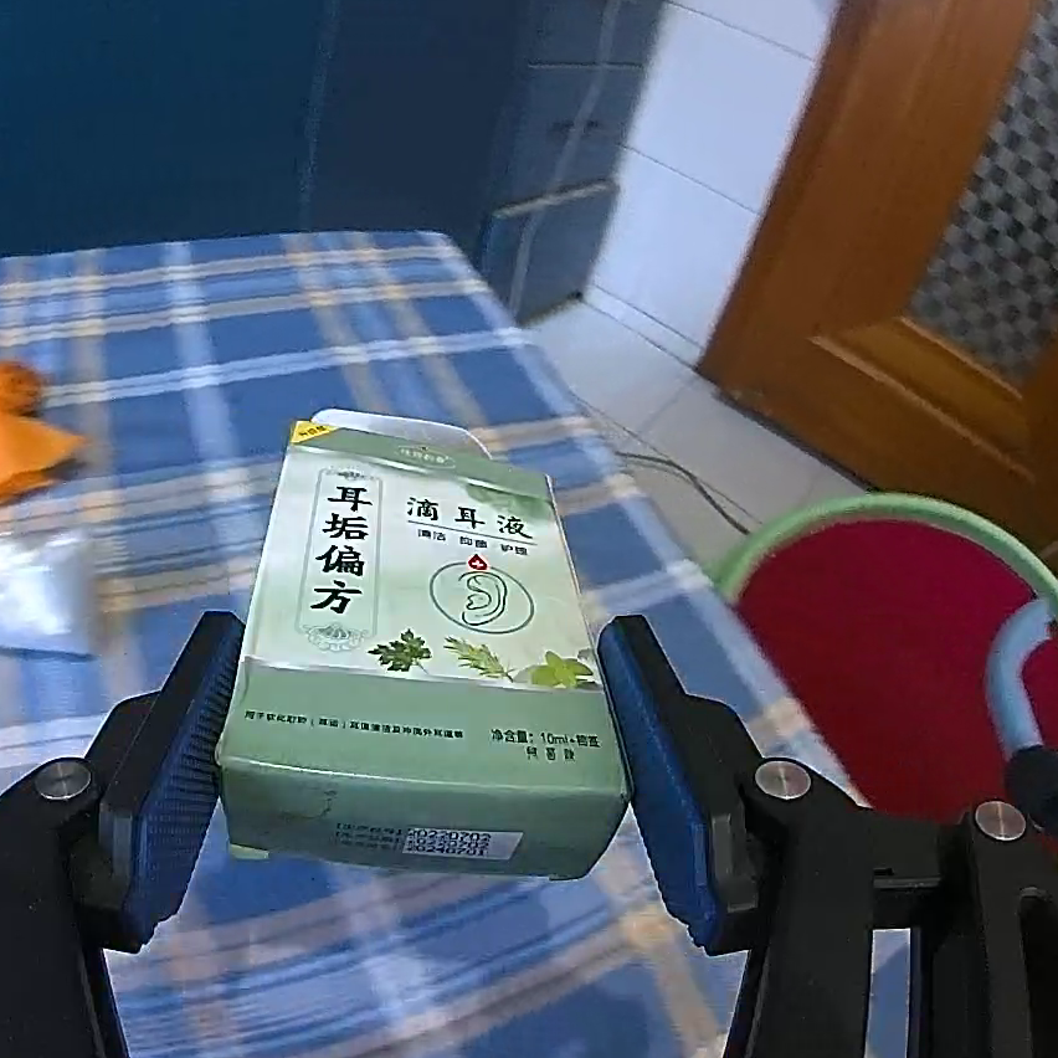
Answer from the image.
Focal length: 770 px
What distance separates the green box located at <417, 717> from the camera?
Estimated at 10.0 centimetres.

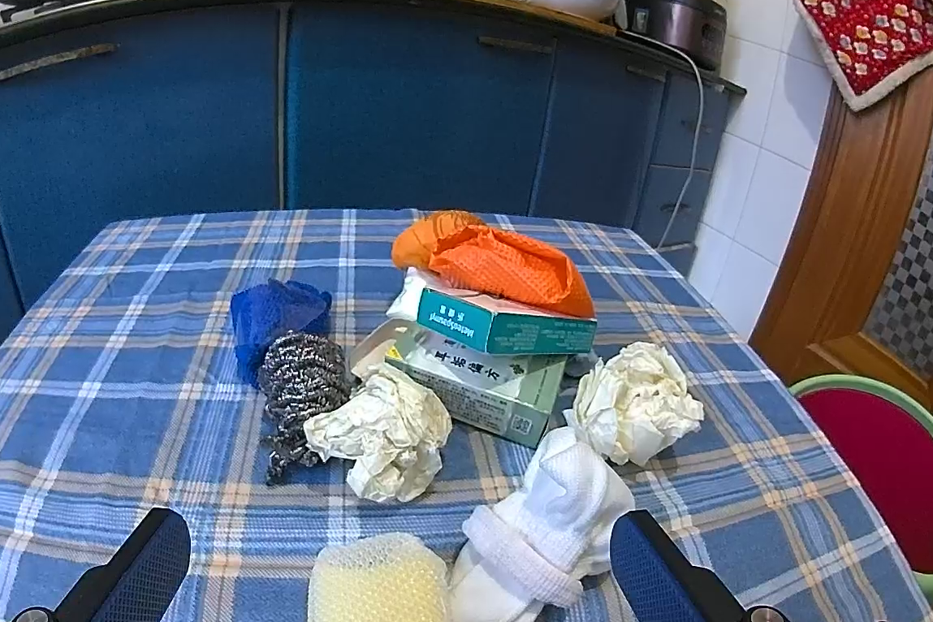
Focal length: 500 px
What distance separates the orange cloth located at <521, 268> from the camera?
Estimated at 24.2 centimetres.

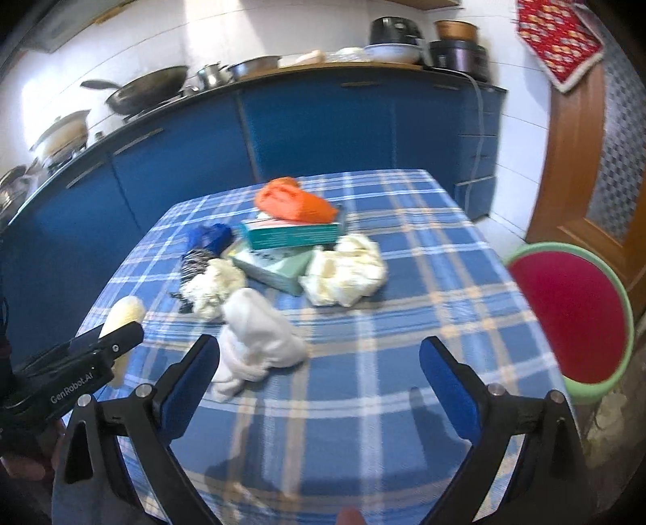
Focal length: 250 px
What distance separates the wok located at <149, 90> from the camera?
Estimated at 48.7 centimetres.

